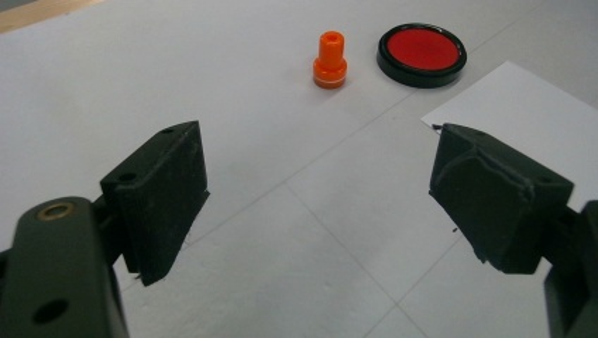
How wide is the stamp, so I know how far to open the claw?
About 0.022 meters.
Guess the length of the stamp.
About 0.039 meters.
